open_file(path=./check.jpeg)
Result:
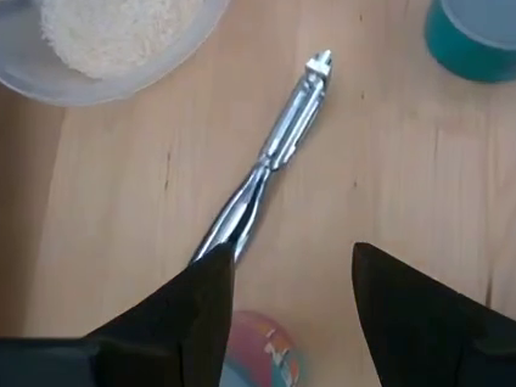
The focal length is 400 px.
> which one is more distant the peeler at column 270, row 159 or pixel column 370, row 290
peeler at column 270, row 159
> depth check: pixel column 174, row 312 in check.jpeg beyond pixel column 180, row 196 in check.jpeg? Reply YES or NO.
NO
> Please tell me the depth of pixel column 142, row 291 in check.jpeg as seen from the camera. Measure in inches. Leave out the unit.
8.3
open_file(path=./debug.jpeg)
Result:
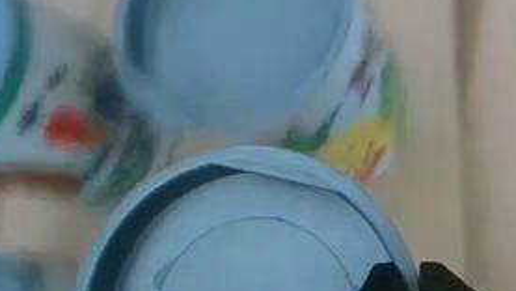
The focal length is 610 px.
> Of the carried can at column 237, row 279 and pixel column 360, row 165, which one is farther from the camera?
pixel column 360, row 165
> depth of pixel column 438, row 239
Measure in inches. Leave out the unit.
7.7
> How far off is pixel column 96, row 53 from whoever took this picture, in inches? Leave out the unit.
8.4
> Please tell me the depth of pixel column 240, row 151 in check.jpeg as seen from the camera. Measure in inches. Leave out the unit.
8.4
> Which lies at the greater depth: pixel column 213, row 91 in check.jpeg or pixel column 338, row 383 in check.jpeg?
pixel column 213, row 91 in check.jpeg
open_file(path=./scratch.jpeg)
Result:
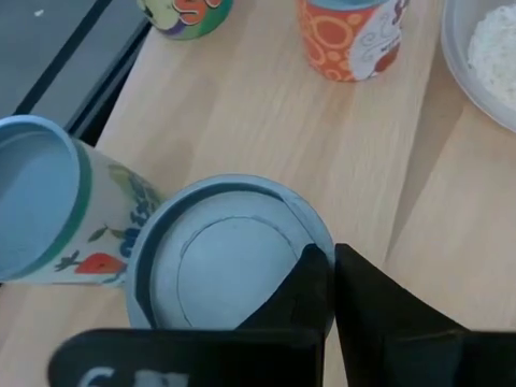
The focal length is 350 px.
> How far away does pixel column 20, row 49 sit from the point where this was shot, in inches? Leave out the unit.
67.9
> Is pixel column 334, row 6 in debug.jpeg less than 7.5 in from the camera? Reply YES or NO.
YES
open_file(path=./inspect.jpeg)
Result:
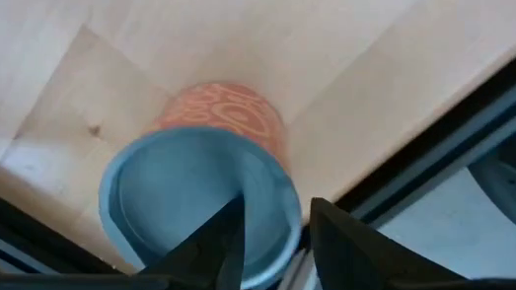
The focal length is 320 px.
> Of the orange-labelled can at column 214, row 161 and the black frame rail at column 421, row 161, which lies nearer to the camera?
orange-labelled can
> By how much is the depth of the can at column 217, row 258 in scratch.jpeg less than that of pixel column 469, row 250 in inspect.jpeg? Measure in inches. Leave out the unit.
2.6
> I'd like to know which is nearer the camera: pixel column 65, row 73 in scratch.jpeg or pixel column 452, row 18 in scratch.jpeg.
pixel column 452, row 18 in scratch.jpeg
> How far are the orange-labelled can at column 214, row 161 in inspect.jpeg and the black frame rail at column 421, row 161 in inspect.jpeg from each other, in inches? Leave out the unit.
4.2
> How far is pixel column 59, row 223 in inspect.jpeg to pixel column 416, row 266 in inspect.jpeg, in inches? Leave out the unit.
7.3
